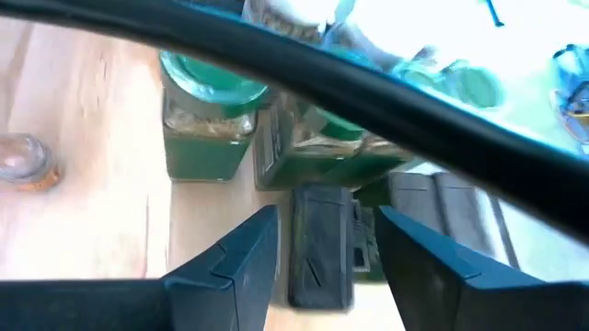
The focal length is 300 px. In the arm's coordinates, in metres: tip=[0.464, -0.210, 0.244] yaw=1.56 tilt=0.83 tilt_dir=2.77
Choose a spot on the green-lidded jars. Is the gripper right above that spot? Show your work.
Green-lidded jars: at (210, 130)
Spot straight below the gripper: (223, 267)
Offset right in the image ≈ -0.044 m
Offset up in the image ≈ 0.041 m
Image right, in the arm's axes = (cos(yaw), sin(yaw)) = (cos(1.56), sin(1.56)) = (0.011, 1.000)
Image up, in the arm's axes = (-sin(yaw), cos(yaw)) = (-1.000, 0.011)
Move = offset right · image right + offset up · image up = -0.044 · (0.011, 1.000) + 0.041 · (-1.000, 0.011) = (-0.041, -0.044) m
New position = tip + move = (0.464, -0.210) + (-0.041, -0.044) = (0.423, -0.254) m
Distance to move = √((-0.041)² + (-0.044)²) = 0.060 m
Lined up (within 0.02 m)? 0.060 ≥ 0.02, so no
